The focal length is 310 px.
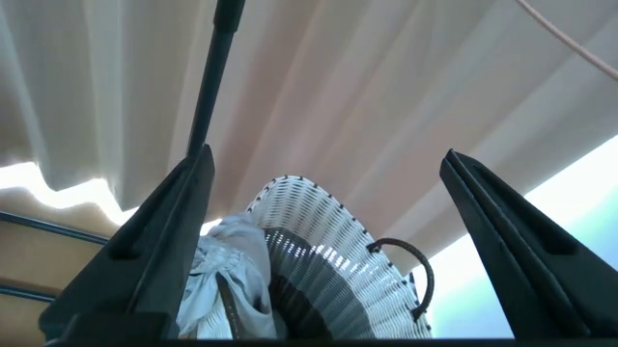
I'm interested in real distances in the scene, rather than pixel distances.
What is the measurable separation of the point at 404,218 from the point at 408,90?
0.454 m

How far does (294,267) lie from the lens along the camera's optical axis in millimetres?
769

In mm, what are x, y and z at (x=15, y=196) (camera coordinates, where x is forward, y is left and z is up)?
(760, 713, -52)

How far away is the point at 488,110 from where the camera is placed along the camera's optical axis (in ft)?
2.462

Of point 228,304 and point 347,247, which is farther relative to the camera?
point 347,247

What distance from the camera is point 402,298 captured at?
21.27 inches

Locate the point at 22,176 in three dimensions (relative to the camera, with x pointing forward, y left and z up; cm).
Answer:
(78.4, 71.9, -0.5)

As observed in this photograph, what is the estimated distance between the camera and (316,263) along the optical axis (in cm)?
72.2

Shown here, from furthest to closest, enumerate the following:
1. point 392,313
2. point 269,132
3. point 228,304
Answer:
point 269,132
point 392,313
point 228,304

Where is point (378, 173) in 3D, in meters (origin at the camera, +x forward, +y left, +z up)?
(0.915, -0.208, 0.005)

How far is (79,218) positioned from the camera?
791 millimetres

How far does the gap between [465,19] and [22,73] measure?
85.1 centimetres

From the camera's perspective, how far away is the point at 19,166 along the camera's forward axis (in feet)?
2.534

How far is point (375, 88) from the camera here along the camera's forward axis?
0.683 m

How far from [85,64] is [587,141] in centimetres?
110.7

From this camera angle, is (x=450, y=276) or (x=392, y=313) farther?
(x=450, y=276)

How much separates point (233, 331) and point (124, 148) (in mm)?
596

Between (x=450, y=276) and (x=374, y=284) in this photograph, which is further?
(x=450, y=276)

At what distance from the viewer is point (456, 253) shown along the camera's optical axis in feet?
3.163

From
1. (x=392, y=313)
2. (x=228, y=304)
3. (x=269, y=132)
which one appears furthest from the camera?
(x=269, y=132)

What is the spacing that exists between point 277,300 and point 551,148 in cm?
79.6

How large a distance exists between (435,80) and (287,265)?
0.550 m

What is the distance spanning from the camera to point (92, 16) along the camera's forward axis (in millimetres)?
527
